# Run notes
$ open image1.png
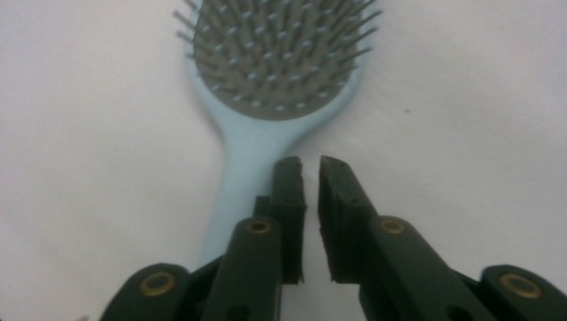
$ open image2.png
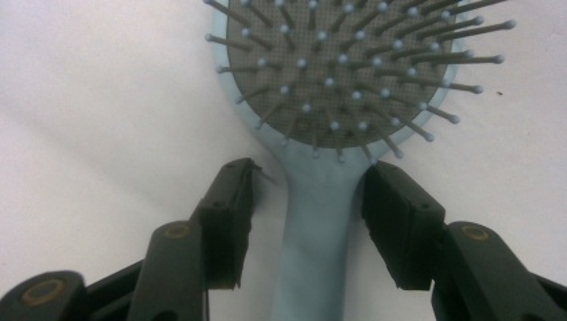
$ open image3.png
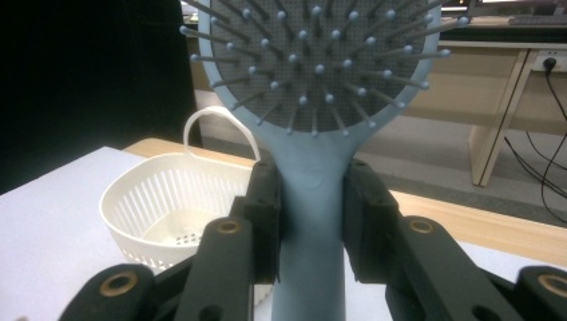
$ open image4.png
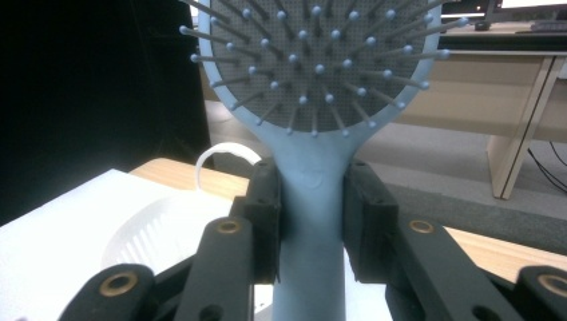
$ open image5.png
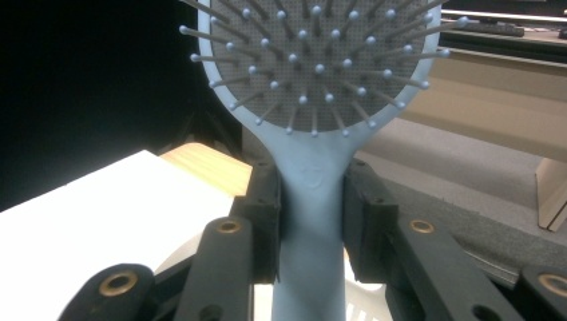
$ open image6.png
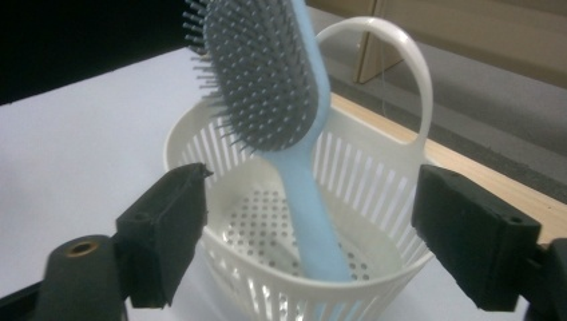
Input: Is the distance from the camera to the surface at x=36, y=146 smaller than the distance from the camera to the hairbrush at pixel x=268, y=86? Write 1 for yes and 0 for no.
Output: 0
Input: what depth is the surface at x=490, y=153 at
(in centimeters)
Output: 141.5
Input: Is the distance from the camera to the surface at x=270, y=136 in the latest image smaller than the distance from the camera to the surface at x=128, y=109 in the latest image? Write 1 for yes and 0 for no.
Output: 1
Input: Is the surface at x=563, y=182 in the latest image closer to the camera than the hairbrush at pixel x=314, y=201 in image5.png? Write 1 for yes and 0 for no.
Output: 0
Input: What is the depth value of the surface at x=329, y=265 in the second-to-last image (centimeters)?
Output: 9.2
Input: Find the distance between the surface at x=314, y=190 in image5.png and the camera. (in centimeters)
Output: 8.9
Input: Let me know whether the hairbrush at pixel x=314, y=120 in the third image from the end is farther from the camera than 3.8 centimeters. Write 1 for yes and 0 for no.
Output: 1
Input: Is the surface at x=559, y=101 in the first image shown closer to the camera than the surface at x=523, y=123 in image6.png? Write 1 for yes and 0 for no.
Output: 1
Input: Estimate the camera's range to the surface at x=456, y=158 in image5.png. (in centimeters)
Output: 192.6
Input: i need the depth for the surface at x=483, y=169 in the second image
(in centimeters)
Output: 11.0
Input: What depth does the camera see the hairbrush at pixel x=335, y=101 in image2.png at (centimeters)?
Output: 8.2
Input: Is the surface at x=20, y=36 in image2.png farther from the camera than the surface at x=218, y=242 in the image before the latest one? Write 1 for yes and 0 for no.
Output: 1
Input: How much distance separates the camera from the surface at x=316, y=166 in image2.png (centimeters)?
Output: 8.7
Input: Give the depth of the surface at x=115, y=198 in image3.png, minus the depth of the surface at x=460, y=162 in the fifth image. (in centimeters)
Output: -161.5
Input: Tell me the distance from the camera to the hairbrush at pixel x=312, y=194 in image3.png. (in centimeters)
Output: 8.8
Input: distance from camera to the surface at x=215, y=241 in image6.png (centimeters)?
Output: 11.9
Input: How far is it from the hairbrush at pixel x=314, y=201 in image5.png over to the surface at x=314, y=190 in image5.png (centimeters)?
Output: 0.3
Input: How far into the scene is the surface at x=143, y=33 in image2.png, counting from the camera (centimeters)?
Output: 10.1
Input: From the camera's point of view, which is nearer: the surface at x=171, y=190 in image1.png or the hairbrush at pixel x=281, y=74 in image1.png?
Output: hairbrush at pixel x=281, y=74 in image1.png
